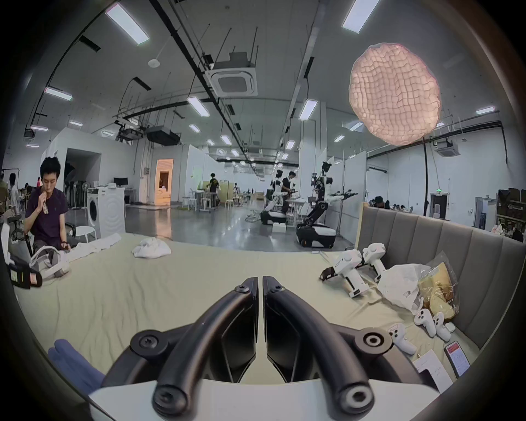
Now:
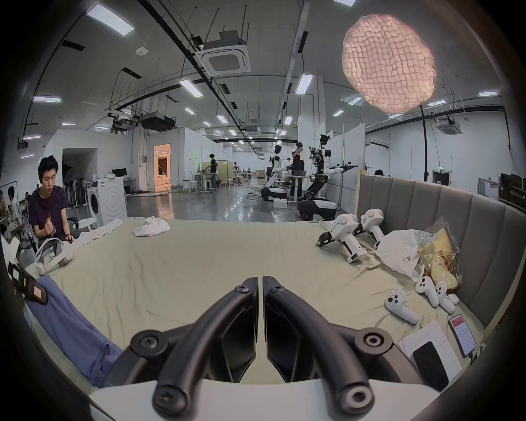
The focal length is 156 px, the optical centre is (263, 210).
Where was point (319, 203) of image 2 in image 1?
[318, 230]
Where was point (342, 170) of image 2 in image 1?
[342, 198]
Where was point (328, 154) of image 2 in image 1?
[329, 181]
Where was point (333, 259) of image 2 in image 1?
[336, 294]
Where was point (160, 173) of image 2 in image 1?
[161, 186]
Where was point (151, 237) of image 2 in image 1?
[151, 260]
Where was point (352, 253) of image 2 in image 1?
[354, 288]
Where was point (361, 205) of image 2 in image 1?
[363, 236]
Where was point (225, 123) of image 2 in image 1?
[228, 144]
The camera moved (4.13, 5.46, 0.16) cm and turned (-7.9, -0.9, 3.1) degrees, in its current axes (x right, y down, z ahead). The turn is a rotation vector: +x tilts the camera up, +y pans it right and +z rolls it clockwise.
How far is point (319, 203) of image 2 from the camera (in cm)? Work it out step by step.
In image 1: (318, 230)
Lens distortion: small
Corrected for the turn = (318, 230) rotated by (7.9, 0.9, -3.1) degrees = (321, 205)
Shift in x = 321 - 319 = 2 px, too small to triangulate
Depth ~ 255.0 cm
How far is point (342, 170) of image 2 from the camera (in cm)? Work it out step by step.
In image 1: (342, 198)
Lens distortion: too large to triangulate
Depth ~ 233.5 cm
